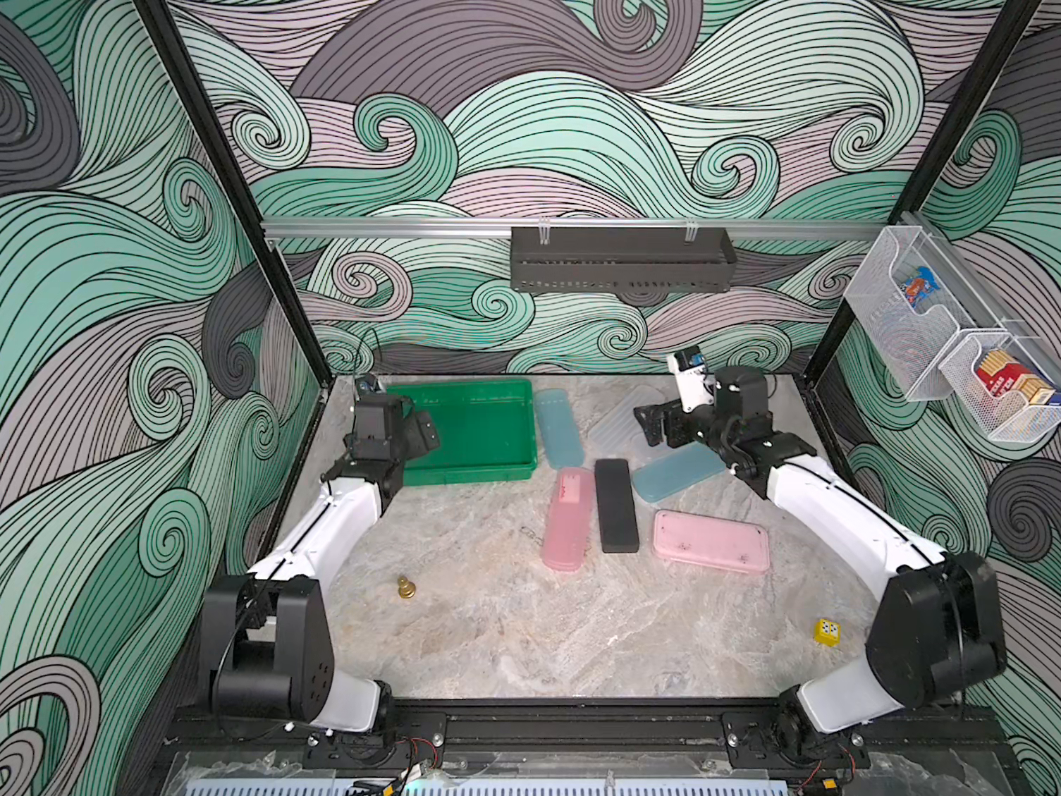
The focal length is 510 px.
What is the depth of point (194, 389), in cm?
82.2
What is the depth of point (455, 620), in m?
0.871
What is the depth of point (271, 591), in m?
0.460
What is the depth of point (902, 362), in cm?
83.3
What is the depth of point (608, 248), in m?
0.967
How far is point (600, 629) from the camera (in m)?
0.857
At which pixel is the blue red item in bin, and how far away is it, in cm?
(914, 288), 85.7 cm
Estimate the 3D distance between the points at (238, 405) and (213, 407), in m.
0.076
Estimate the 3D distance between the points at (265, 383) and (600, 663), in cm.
82.5
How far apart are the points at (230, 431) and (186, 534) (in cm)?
19.7
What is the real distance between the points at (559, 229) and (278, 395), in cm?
67.3
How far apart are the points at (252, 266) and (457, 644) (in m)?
0.796
